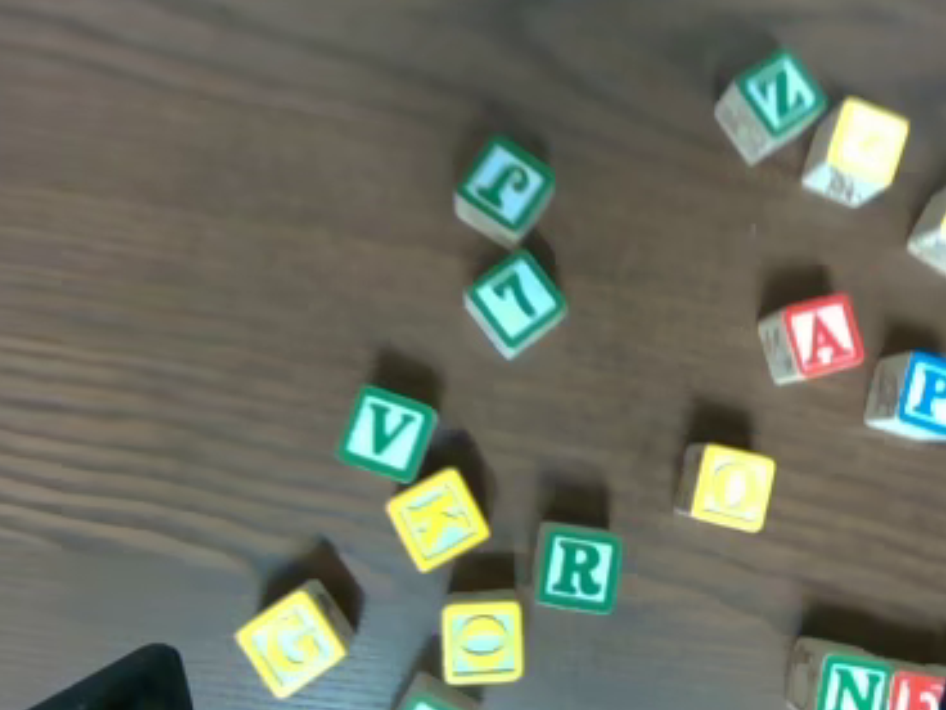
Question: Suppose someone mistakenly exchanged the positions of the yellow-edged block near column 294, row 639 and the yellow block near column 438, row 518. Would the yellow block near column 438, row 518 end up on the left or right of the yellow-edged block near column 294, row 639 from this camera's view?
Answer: left

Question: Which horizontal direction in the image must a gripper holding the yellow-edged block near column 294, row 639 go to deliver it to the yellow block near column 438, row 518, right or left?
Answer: right

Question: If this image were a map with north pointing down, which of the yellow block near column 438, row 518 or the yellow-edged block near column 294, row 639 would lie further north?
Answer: the yellow-edged block

